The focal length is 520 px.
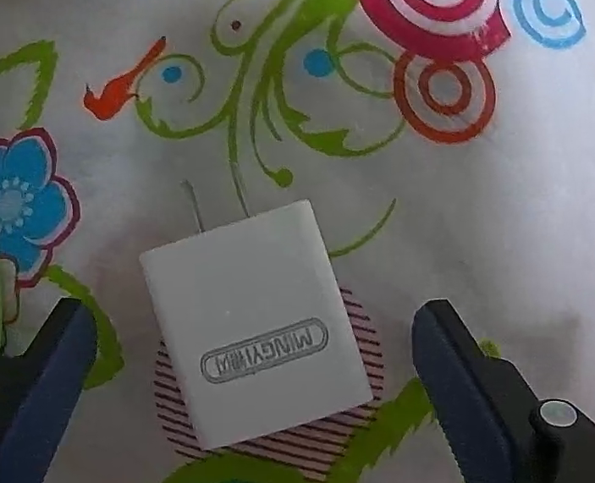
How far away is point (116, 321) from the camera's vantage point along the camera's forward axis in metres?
0.13

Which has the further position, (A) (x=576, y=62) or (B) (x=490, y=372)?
(A) (x=576, y=62)

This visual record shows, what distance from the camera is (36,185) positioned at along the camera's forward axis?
5.46 inches

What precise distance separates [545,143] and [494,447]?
0.306ft

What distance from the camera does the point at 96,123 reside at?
14.0cm

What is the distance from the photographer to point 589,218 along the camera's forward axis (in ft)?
0.44

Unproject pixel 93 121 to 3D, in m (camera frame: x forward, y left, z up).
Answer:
(0.140, 0.059, 0.034)

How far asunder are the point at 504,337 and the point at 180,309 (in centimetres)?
8.3

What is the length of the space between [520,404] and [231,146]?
0.318ft

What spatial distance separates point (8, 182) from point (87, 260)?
0.122ft

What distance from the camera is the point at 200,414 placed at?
105 mm

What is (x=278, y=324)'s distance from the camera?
0.11m

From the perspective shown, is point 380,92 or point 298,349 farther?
point 380,92

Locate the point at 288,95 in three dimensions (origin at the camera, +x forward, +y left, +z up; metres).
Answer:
(0.140, 0.002, 0.040)

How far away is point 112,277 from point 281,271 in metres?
0.05

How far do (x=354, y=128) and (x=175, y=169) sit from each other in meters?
0.05

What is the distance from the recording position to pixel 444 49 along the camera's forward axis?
0.462ft

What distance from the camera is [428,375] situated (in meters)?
0.11

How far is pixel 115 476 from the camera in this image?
127 millimetres

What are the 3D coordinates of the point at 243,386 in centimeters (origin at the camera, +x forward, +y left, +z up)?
(10.6, 1.1, -3.0)
